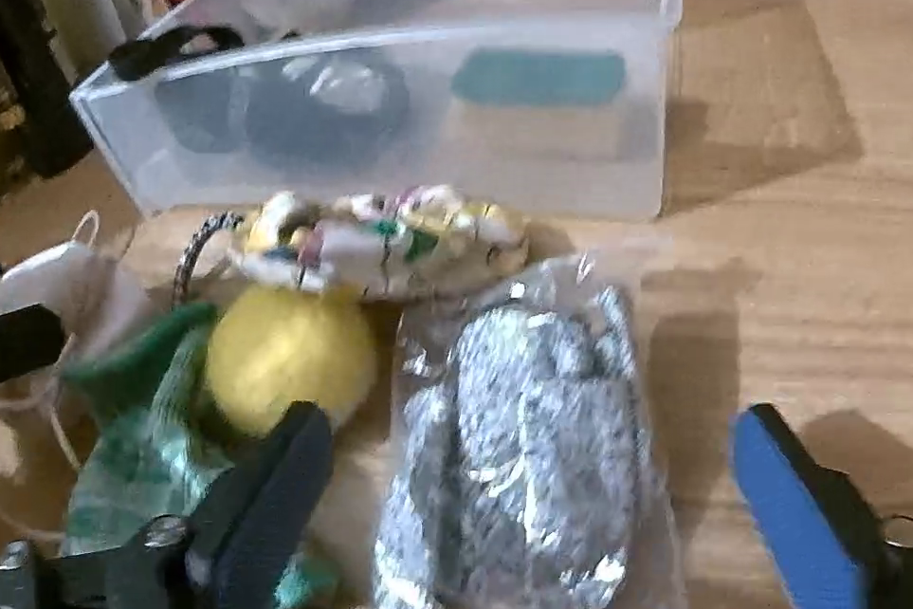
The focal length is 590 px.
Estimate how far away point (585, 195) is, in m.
0.189
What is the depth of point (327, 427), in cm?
10.5
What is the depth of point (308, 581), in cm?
11.1
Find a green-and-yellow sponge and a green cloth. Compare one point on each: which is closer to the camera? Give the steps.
Green-and-yellow sponge: pixel (538, 80), depth ≈ 15.9 cm
Green cloth: pixel (139, 459), depth ≈ 12.2 cm
Compare the depths: 12.2 < 15.9
Closer: green cloth
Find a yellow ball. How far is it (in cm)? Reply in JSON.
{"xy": [291, 359], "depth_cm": 12.7}
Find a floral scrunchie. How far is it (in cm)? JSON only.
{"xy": [386, 246], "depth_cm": 13.5}
